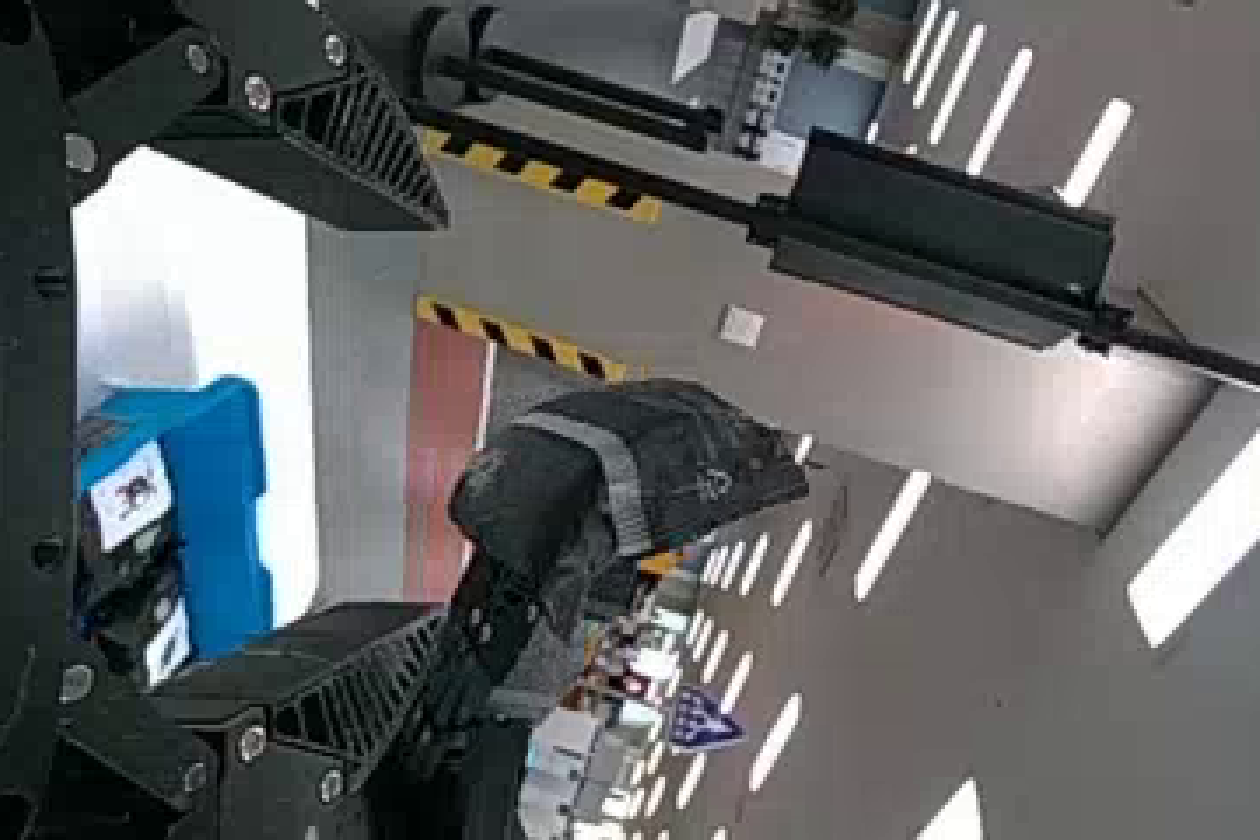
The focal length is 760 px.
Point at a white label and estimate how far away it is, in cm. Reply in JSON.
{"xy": [131, 495], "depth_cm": 47.3}
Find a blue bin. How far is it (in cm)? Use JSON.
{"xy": [201, 425], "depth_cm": 49.1}
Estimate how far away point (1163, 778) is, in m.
2.148
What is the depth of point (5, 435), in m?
0.104
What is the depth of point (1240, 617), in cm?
202.8
